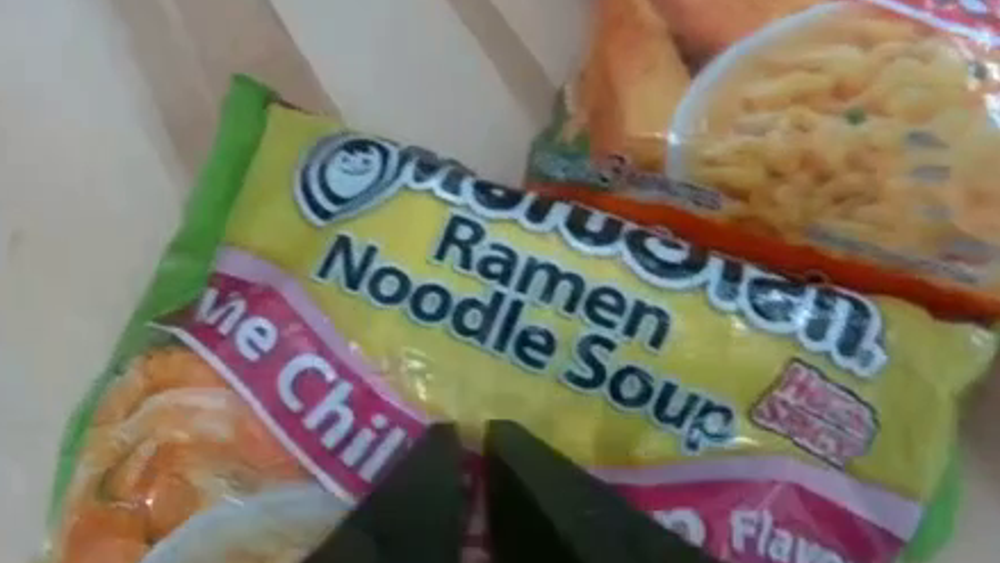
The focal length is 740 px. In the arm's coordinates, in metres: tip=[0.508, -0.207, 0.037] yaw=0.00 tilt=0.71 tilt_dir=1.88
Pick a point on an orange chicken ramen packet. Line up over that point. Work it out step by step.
Orange chicken ramen packet: pixel (884, 67)
Going straight down, the gripper lands at: (516, 484)
Offset right in the picture ~ 0.065 m
Offset up in the picture ~ 0.059 m
Picture right, in the arm's axes = (cos(yaw), sin(yaw)) = (cos(0.00), sin(0.00)) = (1.000, 0.000)
Picture up, in the arm's axes = (-sin(yaw), cos(yaw)) = (0.000, 1.000)
Move = offset right * picture right + offset up * picture up = 0.065 * (1.000, 0.000) + 0.059 * (0.000, 1.000) = (0.065, 0.059) m
Goal = tip + move = (0.508, -0.207) + (0.065, 0.059) = (0.573, -0.148) m
Distance to move = sqrt(0.065**2 + 0.059**2) = 0.088 m
Already lined up (within 0.02 m)? 0.088 >= 0.02, so no
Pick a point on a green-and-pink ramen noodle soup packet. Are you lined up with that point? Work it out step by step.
Green-and-pink ramen noodle soup packet: pixel (593, 331)
Going straight down, the gripper lands at: (516, 484)
Offset right in the picture ~ 0.017 m
Offset up in the picture ~ 0.017 m
Picture right, in the arm's axes = (cos(yaw), sin(yaw)) = (cos(0.00), sin(0.00)) = (1.000, 0.000)
Picture up, in the arm's axes = (-sin(yaw), cos(yaw)) = (0.000, 1.000)
Move = offset right * picture right + offset up * picture up = 0.017 * (1.000, 0.000) + 0.017 * (0.000, 1.000) = (0.017, 0.017) m
Goal = tip + move = (0.508, -0.207) + (0.017, 0.017) = (0.525, -0.190) m
Distance to move = sqrt(0.017**2 + 0.017**2) = 0.024 m
Lined up (within 0.02 m)? 0.024 >= 0.02, so no
